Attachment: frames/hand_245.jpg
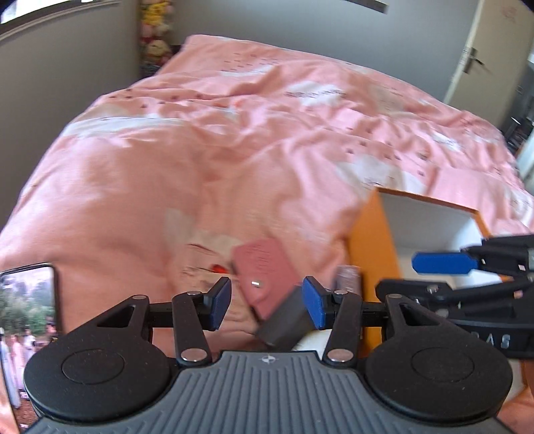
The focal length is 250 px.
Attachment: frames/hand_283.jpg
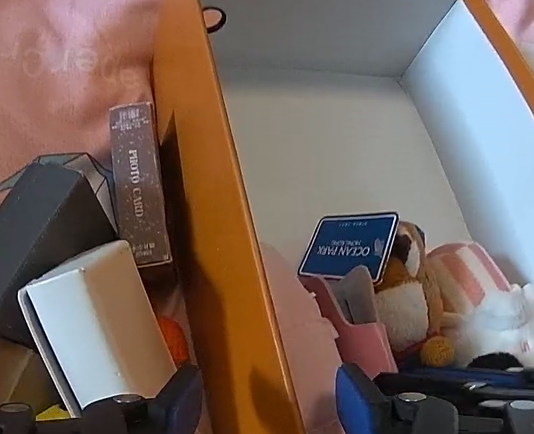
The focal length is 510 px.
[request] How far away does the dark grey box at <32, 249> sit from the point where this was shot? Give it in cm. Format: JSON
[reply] {"answer_cm": 18.2}
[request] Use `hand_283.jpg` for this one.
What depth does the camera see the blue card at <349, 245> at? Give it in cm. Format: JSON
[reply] {"answer_cm": 21.9}
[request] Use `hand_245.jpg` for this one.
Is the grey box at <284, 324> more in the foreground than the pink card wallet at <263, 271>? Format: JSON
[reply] {"answer": true}
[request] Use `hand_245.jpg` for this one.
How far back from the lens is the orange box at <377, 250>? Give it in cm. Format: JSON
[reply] {"answer_cm": 25.6}
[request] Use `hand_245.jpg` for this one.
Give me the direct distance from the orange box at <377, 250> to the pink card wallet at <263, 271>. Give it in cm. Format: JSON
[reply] {"answer_cm": 13.5}
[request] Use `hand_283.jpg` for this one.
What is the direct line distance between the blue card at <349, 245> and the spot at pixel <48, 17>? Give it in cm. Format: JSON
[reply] {"answer_cm": 23.2}
